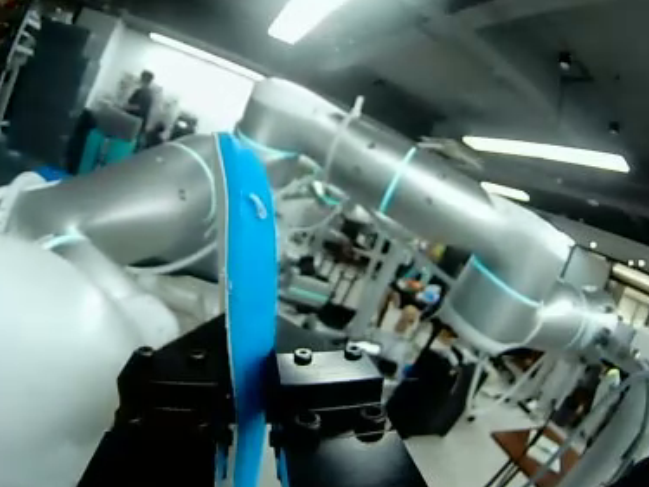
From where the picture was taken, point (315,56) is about 4.11m away.
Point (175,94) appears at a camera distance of 3.94m.
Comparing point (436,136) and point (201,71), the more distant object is point (436,136).
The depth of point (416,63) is 3.49m.
